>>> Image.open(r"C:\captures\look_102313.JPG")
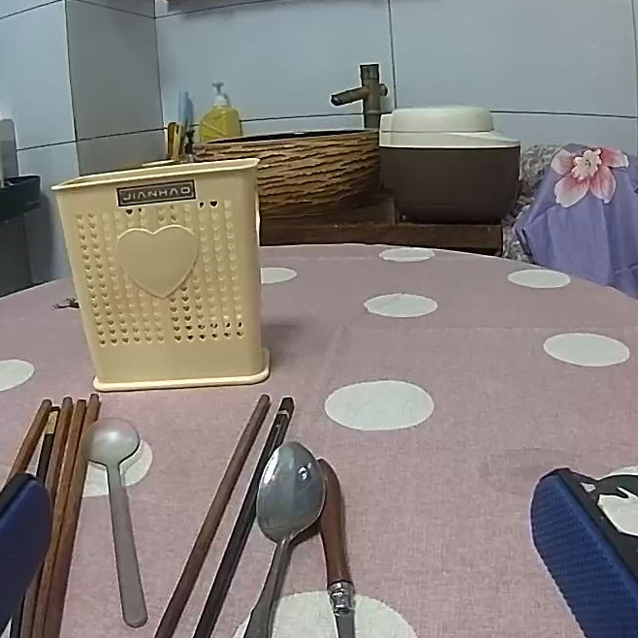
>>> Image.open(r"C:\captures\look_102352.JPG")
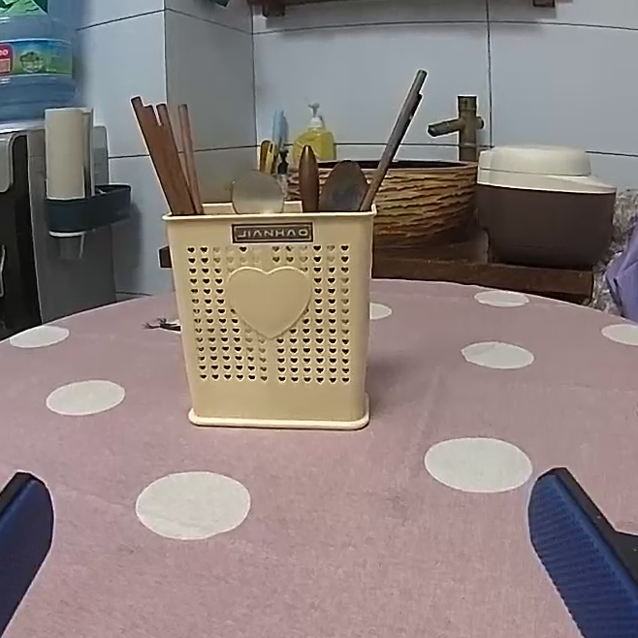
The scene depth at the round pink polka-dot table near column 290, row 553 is 28.9 cm.
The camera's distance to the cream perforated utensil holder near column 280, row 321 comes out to 40.2 cm.
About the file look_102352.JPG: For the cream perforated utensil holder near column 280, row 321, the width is 13.1 cm.
